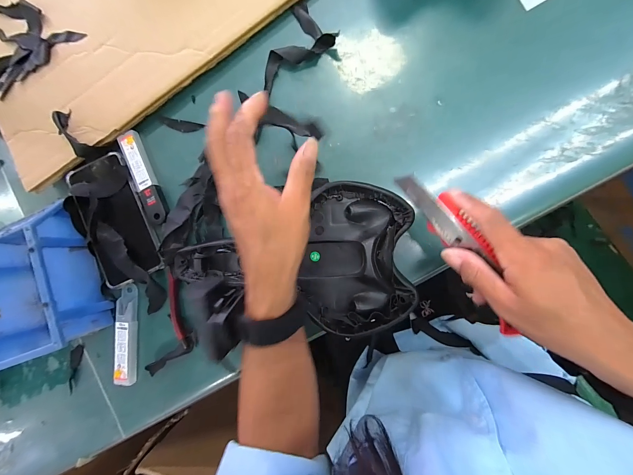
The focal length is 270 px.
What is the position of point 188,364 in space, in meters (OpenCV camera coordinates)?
(-0.164, 0.162, 0.352)

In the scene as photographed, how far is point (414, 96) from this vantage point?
312 millimetres

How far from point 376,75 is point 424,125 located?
82 mm

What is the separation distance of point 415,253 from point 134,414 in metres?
0.418

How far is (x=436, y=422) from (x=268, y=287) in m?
0.215

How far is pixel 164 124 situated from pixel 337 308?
0.327 metres

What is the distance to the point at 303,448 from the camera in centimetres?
25.6

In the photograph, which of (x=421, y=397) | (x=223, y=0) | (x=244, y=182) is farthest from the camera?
(x=223, y=0)

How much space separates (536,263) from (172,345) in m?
0.390

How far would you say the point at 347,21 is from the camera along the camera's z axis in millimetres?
329

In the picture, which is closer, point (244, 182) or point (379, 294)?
point (244, 182)

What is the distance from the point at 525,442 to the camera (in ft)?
0.641

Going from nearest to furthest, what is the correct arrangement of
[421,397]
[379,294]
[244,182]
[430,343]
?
1. [244,182]
2. [379,294]
3. [421,397]
4. [430,343]

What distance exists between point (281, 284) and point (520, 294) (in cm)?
16.8

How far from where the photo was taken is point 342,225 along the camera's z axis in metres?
0.286

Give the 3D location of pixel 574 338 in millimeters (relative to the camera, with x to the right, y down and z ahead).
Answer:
(163, 64, 173)

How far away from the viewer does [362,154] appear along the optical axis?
323 mm

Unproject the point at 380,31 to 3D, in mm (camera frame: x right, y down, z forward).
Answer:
(76, -242, 324)

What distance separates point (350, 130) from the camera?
0.325 m

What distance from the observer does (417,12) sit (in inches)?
12.45

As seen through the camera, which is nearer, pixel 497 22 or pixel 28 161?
pixel 497 22

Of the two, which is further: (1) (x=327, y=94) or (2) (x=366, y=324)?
(1) (x=327, y=94)

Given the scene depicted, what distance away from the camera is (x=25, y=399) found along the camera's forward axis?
39.9 cm
